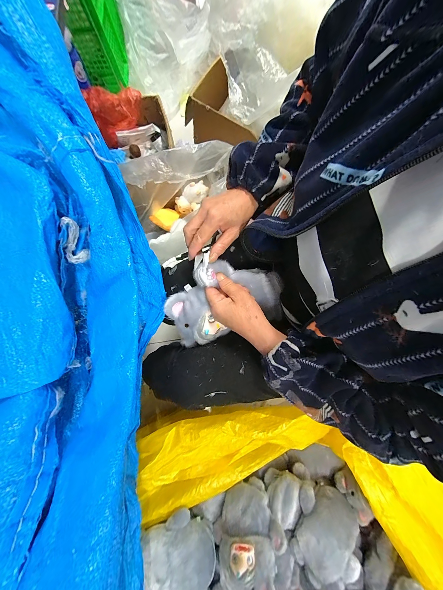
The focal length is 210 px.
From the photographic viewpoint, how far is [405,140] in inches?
5.86

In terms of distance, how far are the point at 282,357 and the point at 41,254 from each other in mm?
293

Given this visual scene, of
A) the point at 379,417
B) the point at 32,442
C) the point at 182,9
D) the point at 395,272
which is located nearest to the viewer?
the point at 395,272

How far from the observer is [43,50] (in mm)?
241

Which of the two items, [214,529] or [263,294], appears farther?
[214,529]

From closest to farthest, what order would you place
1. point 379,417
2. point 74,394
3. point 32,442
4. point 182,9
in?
point 32,442 → point 379,417 → point 74,394 → point 182,9

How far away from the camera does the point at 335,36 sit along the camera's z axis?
0.735 ft

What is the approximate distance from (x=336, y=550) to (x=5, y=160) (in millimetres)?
970

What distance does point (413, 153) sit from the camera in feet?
0.464

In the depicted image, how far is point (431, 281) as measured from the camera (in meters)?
0.147

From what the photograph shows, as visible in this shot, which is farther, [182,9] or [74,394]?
[182,9]

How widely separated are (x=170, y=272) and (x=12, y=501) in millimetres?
318

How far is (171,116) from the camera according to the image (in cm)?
89.2

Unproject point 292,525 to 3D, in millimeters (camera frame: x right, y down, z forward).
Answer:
(182, 592, 528)

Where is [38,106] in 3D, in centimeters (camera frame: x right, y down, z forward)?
(-20.5, -21.1, 23.0)

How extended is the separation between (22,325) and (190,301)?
19.2 centimetres

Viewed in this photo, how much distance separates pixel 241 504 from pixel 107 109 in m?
1.194

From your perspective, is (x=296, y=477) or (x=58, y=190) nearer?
(x=58, y=190)

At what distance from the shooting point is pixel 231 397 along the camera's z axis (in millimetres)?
327

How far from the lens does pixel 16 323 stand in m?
0.213

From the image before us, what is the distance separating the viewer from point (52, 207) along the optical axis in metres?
0.236

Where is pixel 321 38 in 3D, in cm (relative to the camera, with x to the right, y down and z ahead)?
(11.6, -29.8, 24.0)

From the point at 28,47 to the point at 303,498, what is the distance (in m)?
0.964
